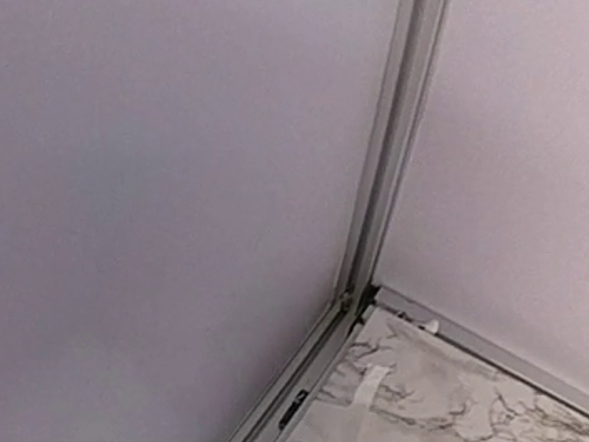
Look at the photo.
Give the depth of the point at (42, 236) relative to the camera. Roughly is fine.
Approximately 18 cm.
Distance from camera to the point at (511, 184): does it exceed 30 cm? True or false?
True.
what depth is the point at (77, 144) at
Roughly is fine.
Around 18 cm.
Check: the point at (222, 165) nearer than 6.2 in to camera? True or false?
False.
